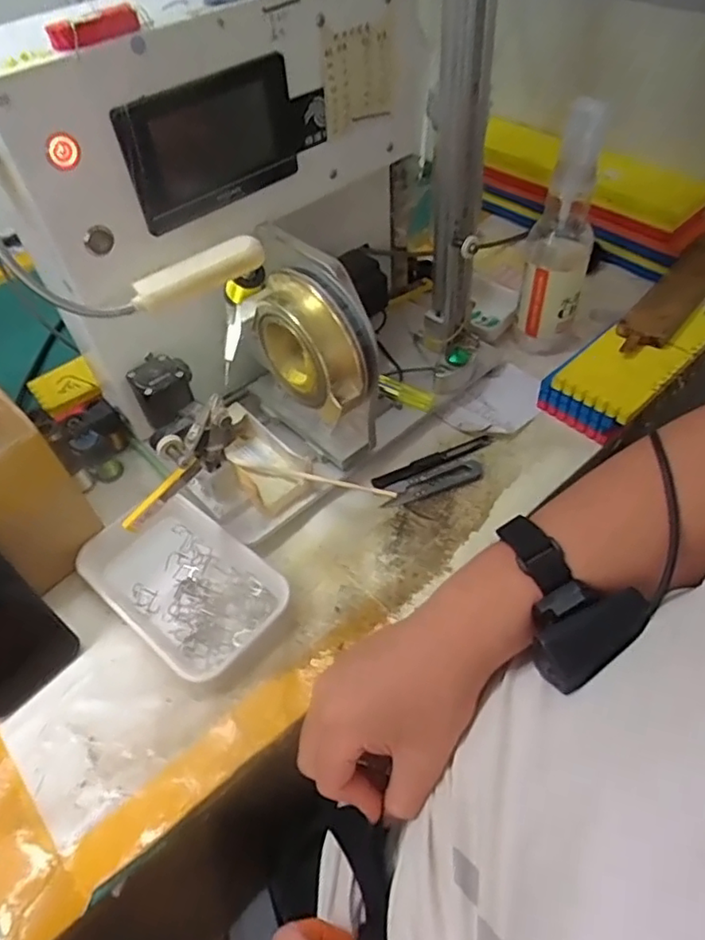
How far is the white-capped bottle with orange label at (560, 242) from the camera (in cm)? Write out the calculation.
Edges: (595, 99), (533, 352)
True size ≈ 25.7 cm
Apparent size = sqrt((595 - 533)^2 + (352 - 99)^2) = 260 px
Focal length ≈ 600 px
Depth = focal length * true size / apparent size = 600 * 25.7 / 260 = 59.3 cm
